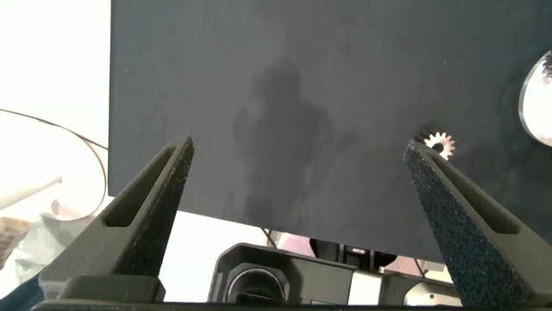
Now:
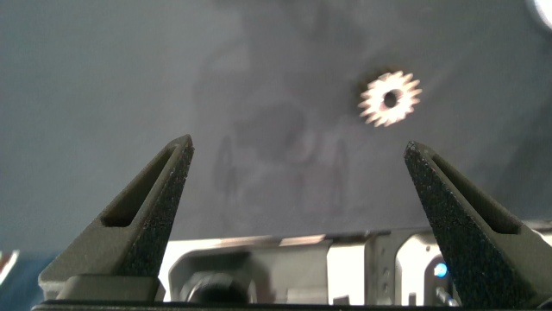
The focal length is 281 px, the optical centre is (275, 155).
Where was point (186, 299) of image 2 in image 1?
[230, 284]
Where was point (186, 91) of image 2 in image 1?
[314, 112]
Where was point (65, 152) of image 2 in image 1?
[217, 130]
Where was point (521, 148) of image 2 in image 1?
[511, 211]
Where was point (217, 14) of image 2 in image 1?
[350, 76]
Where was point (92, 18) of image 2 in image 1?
[283, 59]
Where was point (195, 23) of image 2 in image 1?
[336, 77]
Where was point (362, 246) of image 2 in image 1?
[379, 279]
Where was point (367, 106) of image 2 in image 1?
hidden
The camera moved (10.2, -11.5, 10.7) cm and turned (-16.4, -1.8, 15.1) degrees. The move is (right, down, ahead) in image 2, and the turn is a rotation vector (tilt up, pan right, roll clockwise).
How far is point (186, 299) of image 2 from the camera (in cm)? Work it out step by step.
In image 1: (230, 284)
Lens distortion: small
With the camera's turn undone = (230, 284) rotated by (16.4, 1.8, -15.1) degrees = (264, 202)
Parallax in y = 202 - 299 = -97 px
Pixels from centre = 202 - 155 = 47 px
Depth = (focal length * move down - pixels from centre * move ahead) / parallax = (281 * (-11.5) - 47 * 10.7) / (-97) = (-3231.5 - 502.9) / (-97) = -3734.4 / (-97) = 38.5 cm
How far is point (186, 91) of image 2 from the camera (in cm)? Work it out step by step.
In image 1: (314, 112)
Lens distortion: small
With the camera's turn undone = (314, 112) rotated by (16.4, 1.8, -15.1) degrees = (302, 13)
Parallax in x = 302 - 186 = 116 px
Pixels from centre = 302 - 275 = 27 px
Depth = (focal length * move right - pixels from centre * move ahead) / parallax = (281 * 10.2 - 27 * 10.7) / 116 = (2866.2 - 288.9) / 116 = 2577.3 / 116 = 22.2 cm
